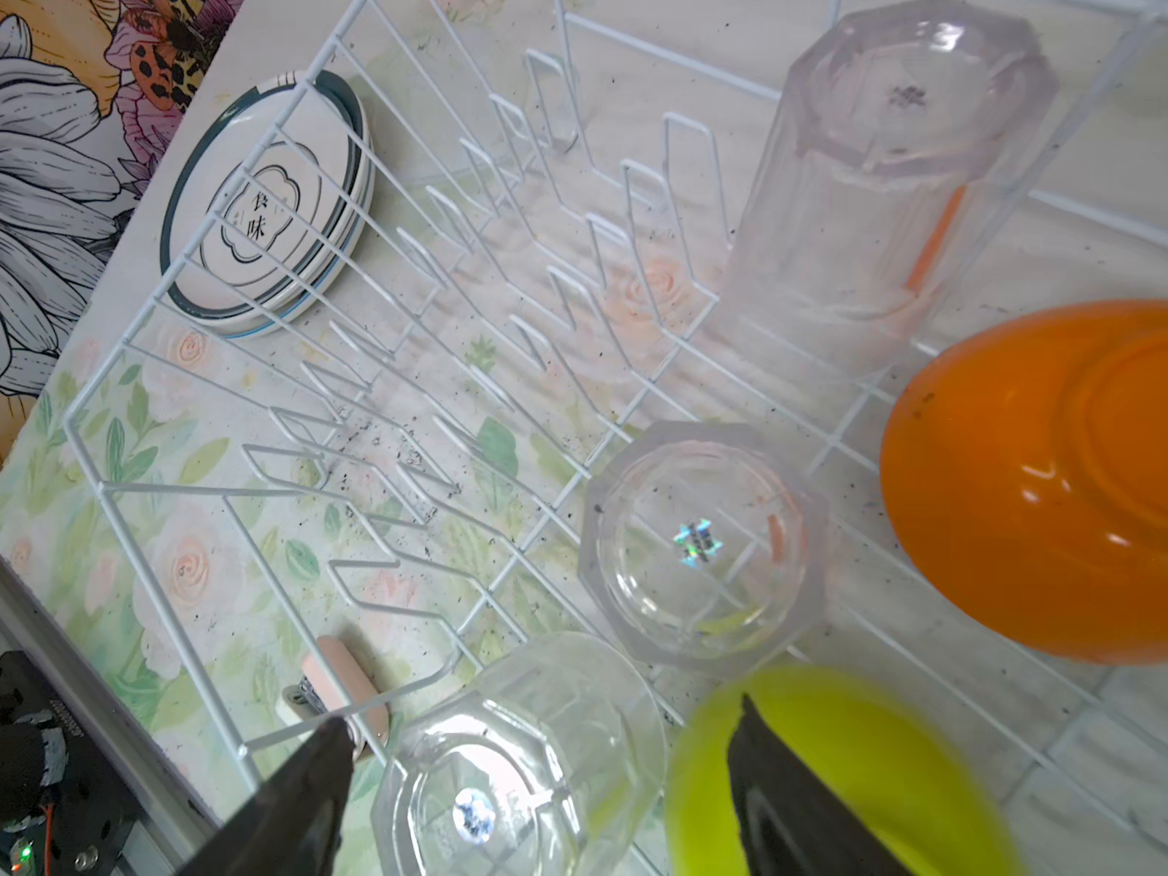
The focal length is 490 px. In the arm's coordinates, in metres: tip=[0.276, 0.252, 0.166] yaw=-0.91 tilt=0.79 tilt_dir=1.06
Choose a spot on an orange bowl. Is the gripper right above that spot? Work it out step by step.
Orange bowl: at (1066, 460)
Spot straight below the gripper: (653, 656)
Offset right in the image ≈ 0.133 m
Offset up in the image ≈ 0.062 m
Image right, in the arm's axes = (cos(yaw), sin(yaw)) = (cos(-0.91), sin(-0.91)) = (0.614, -0.790)
Image up, in the arm's axes = (-sin(yaw), cos(yaw)) = (0.790, 0.614)
Move = offset right × image right + offset up × image up = 0.133 × (0.614, -0.790) + 0.062 × (0.790, 0.614) = (0.131, -0.067) m
New position = tip + move = (0.276, 0.252) + (0.131, -0.067) = (0.407, 0.185) m
Length of the move = √(0.131² + (-0.067)²) = 0.147 m
Lined up (within 0.02 m)? 0.147 ≥ 0.02, so no
